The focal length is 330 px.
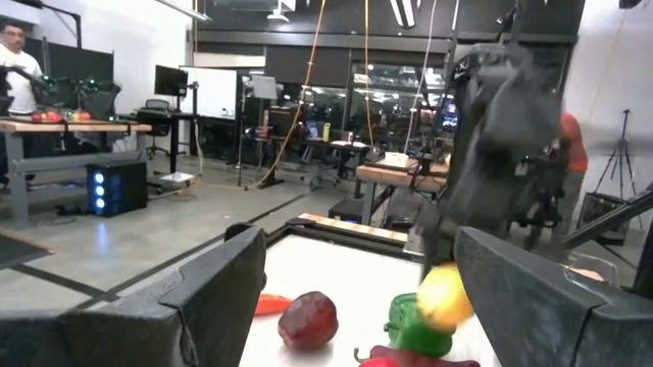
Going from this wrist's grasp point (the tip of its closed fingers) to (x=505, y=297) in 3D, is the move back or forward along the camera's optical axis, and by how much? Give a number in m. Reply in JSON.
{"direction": "back", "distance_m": 0.030}

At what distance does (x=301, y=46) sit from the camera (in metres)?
4.864

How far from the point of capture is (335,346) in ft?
1.427

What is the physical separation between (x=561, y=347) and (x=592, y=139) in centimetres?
503.7

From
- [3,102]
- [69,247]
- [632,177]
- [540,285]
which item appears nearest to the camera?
[540,285]

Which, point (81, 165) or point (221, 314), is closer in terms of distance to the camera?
point (221, 314)

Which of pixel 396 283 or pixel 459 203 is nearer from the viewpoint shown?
pixel 459 203

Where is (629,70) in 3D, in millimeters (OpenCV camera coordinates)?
(3437, -1332, 3757)

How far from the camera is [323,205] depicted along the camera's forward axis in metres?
4.283

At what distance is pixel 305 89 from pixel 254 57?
100.1 centimetres

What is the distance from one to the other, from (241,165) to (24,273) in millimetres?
3315

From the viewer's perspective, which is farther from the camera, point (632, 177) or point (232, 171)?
point (232, 171)

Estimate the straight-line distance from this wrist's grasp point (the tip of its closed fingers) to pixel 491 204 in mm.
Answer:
270

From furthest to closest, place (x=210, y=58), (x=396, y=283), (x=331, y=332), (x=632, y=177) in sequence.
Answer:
1. (x=210, y=58)
2. (x=632, y=177)
3. (x=396, y=283)
4. (x=331, y=332)

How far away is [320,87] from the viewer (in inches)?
192.11

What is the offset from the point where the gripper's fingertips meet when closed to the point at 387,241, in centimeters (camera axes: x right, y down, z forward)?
(13.0, 11.4, 69.7)

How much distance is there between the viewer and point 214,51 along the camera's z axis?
5.275 m

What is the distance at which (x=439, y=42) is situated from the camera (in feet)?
14.393

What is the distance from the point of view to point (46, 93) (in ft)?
10.340

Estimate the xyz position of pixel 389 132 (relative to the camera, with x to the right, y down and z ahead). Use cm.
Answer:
(78.7, -72.5, 438.2)

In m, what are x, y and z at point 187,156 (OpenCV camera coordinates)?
(-2.431, -0.515, 5.614)

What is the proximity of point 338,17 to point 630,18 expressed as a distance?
344.2cm

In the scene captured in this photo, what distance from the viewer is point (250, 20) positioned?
503.5cm

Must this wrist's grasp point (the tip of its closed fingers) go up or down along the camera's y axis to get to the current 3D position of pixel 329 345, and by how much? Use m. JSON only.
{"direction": "down", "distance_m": 0.191}

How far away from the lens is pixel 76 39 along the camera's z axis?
4085mm

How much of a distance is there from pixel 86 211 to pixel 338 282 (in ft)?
11.435

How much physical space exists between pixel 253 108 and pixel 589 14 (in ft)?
14.584
